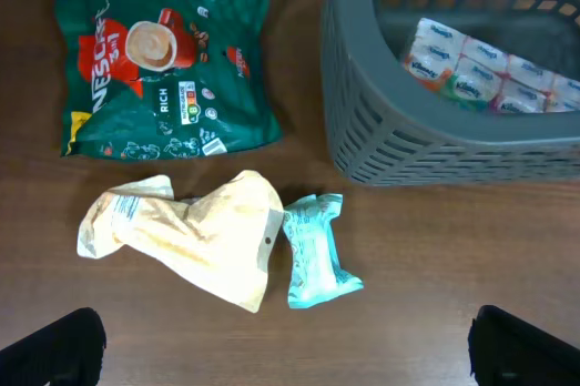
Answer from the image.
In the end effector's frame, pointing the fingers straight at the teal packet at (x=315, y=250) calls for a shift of 16 mm right and 140 mm down.
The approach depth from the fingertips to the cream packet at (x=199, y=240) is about 253 mm.
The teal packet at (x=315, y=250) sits 283 mm from the gripper's fingertips.
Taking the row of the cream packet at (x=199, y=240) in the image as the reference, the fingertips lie below it.
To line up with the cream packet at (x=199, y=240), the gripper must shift left.
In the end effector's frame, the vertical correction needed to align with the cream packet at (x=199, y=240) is 133 mm down.
